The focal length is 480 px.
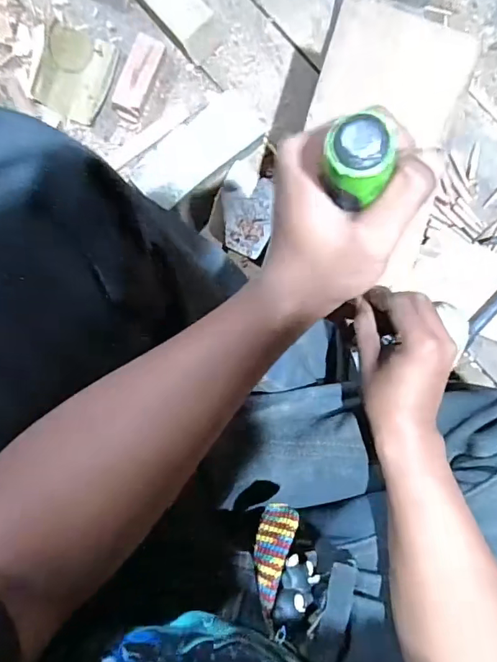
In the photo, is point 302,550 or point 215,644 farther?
point 302,550

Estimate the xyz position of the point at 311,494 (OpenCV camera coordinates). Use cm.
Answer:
(5.6, 14.6, 42.3)

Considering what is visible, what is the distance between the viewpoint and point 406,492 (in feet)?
1.197

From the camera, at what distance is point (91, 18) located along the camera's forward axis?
59.8 cm

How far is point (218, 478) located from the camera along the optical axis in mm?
439

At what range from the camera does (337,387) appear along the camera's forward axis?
1.454 feet

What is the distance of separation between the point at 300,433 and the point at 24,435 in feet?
0.824

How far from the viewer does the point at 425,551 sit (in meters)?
0.347

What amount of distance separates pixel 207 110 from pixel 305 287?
17.68 inches

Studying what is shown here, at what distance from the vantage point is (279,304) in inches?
10.00

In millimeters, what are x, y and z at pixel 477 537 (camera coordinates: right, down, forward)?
(173, 156, 358)

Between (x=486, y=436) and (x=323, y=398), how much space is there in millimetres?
142

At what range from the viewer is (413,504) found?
0.360 meters

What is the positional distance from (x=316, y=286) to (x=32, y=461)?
0.566 ft

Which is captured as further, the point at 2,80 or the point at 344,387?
the point at 2,80

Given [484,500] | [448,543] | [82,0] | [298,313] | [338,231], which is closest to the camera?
[338,231]

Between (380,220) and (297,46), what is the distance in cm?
51.2

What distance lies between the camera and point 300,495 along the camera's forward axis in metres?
0.424

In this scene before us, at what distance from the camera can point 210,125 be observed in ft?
1.989

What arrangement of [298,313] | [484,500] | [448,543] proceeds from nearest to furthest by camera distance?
1. [298,313]
2. [448,543]
3. [484,500]

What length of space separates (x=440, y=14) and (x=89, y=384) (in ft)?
2.146

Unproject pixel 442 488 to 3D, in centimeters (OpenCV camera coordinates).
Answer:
(15.0, 12.2, 36.7)

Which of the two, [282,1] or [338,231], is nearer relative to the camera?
[338,231]
